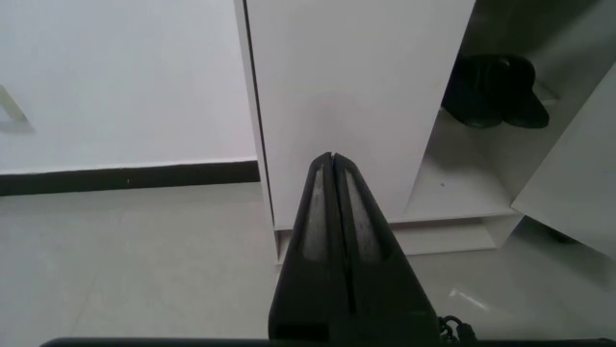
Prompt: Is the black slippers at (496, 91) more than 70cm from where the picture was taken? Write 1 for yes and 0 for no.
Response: 0

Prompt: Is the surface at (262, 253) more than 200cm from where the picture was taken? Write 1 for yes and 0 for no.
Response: 0

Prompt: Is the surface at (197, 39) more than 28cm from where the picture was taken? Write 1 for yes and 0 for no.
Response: 1

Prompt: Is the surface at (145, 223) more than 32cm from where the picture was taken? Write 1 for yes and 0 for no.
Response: 1

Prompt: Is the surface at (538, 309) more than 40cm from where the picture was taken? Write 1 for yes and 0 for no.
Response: 1

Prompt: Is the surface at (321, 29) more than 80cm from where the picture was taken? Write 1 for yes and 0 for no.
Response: 0

